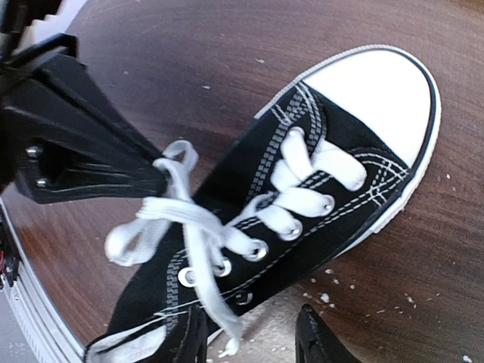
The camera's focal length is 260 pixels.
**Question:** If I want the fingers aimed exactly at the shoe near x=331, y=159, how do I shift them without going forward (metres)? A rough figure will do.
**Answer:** 0.03 to the right, 0.06 up

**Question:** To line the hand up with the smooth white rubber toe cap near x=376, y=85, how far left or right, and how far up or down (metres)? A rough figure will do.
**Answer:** 0.06 to the right, 0.09 up

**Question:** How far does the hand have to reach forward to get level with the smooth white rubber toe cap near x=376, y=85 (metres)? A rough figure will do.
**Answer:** 0.05

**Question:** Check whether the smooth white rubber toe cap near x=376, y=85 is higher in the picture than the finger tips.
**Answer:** yes

